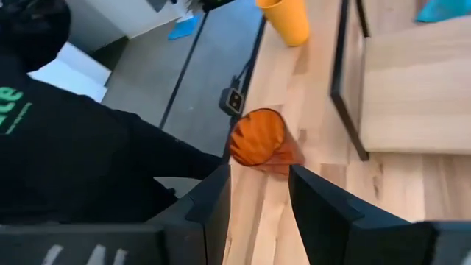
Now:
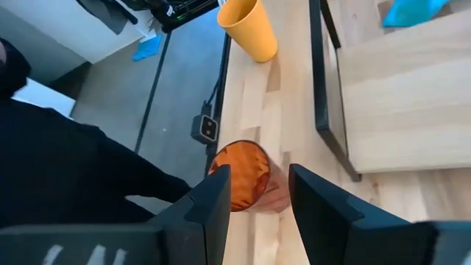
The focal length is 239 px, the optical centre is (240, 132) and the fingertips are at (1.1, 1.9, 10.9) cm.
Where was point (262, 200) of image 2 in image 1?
[277, 160]
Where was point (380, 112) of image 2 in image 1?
[397, 98]
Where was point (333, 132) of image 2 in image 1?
[345, 101]
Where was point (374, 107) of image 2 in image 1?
[391, 94]
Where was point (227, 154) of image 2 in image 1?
[250, 120]
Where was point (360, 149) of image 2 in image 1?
[371, 130]
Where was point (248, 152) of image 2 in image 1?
[269, 121]
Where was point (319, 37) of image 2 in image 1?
[343, 25]
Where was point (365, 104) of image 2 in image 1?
[383, 90]
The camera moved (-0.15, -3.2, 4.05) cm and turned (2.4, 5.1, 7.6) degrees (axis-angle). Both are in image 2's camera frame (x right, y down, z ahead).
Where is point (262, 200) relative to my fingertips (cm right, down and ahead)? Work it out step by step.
Match in image 1: (277, 160)
Lens distortion: small
Without the rotation = (277, 160) rotated by (-2.4, -5.1, -7.6) degrees = (260, 166)
Parallax in y = 166 - 200 = -34 px
Pixels from centre = 166 - 132 = 34 px
Depth = (focal length * move down - pixels from centre * move ahead) / parallax = (239 * (-3.2) - 34 * 4.05) / (-34) = (-764.8 - 137.7) / (-34) = -902.5 / (-34) = 26.5 cm
Right of the camera = (x - centre x) * depth / focal length = (262 - 240) * 26.5 / 239 = 2.4 cm
Down from the camera = (y - centre y) * depth / focal length = (200 - 132) * 26.5 / 239 = 7.5 cm
From the fingertips = (right, down, depth) - fingertips = (2.4, 7.5, 26.5) - (1.1, 1.9, 10.9) = (1.3, 5.6, 15.6) cm
Between the fingers? no
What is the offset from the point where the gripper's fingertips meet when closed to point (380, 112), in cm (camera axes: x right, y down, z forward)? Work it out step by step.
Match in image 1: (397, 98)
Lens distortion: small
Without the rotation = (397, 98) rotated by (-2.4, -5.1, -7.6) degrees = (363, 92)
Parallax in y = 92 - 112 = -20 px
Pixels from centre = 92 - 132 = -40 px
Depth = (focal length * move down - pixels from centre * move ahead) / parallax = (239 * (-3.2) - (-40) * 4.05) / (-20) = (-764.8 - (-162)) / (-20) = -602.8 / (-20) = 30.1 cm
Right of the camera ~ 17.8 cm
Down from the camera ~ -2.6 cm
From the fingertips = (right, down, depth) - fingertips = (17.8, -2.6, 30.1) - (1.1, 1.9, 10.9) = (16.7, -4.5, 19.2) cm
Between the fingers? no
